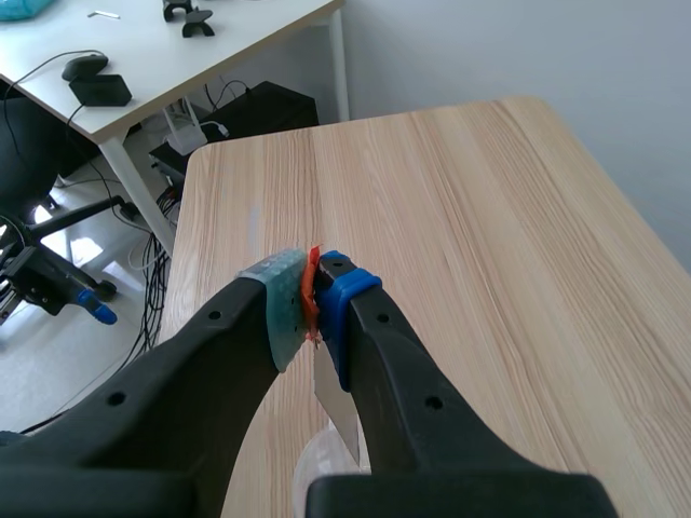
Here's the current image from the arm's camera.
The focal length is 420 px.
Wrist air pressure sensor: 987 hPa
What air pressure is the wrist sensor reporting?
987 hPa
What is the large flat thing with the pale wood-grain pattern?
It is a tabletop with a light wood finish.
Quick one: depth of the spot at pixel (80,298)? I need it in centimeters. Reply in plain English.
The spot at pixel (80,298) sits 33.0 centimeters from the camera.
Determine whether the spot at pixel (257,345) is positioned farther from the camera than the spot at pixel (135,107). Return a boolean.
false
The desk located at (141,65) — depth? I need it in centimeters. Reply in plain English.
The z-distance from the camera to the desk located at (141,65) is 91.5 centimeters.
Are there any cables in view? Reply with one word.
Yes
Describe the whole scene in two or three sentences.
A dark gripper with blue and teal coverings on its tips is closed around something orange-red above a light wood tabletop. To the left is a white table with some small black items on it, and cables hang down to a shiny pale floor. A plain, pale wall is behind the tables.
